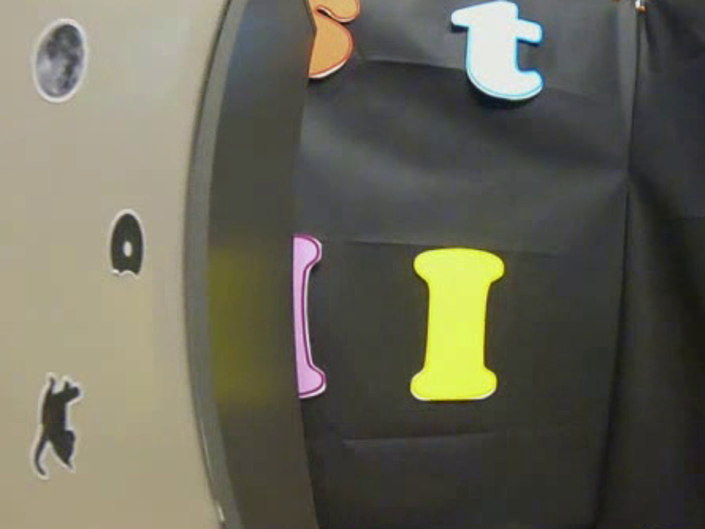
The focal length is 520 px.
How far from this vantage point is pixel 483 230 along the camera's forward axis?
869 millimetres

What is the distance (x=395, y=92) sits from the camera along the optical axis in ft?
2.851

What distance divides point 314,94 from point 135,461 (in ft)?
2.478

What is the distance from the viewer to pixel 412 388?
861 millimetres

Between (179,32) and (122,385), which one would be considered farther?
(179,32)

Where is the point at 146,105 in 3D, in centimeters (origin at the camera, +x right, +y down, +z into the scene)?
(-13.7, -11.4, 29.0)

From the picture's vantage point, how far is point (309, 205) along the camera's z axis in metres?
0.853

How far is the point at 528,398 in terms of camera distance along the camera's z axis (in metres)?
0.870

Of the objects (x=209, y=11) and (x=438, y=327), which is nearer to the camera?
(x=209, y=11)

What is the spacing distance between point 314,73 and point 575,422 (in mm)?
901

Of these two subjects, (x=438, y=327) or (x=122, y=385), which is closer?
(x=122, y=385)

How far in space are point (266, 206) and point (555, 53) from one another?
72.3 centimetres

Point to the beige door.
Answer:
[15,293]

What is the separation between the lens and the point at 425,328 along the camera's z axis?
86.3 cm

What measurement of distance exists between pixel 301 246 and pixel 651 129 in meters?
0.682

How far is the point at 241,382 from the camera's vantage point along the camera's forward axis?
43.4cm

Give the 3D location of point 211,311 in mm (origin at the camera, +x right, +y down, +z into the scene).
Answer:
(-109, 37, 376)

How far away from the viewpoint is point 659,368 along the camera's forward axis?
0.768 metres
